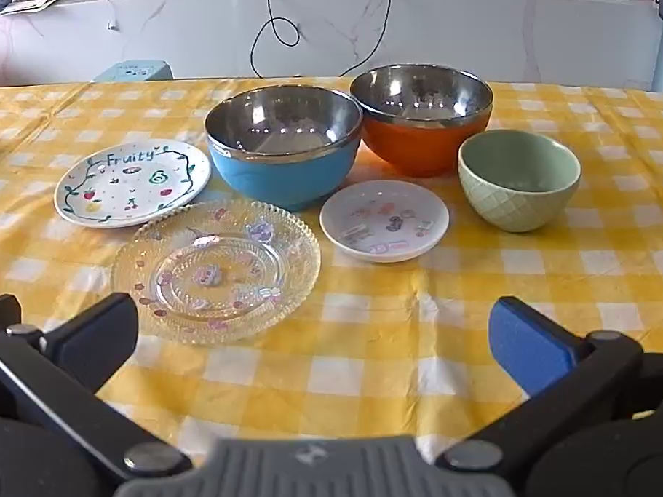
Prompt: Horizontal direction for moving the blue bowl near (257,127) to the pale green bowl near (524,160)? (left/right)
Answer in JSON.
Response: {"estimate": "right"}

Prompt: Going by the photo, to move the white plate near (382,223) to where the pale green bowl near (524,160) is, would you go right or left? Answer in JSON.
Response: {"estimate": "right"}

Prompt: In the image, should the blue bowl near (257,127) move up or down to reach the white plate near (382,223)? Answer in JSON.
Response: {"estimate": "down"}

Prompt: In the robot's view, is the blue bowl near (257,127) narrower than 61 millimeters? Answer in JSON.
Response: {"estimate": false}

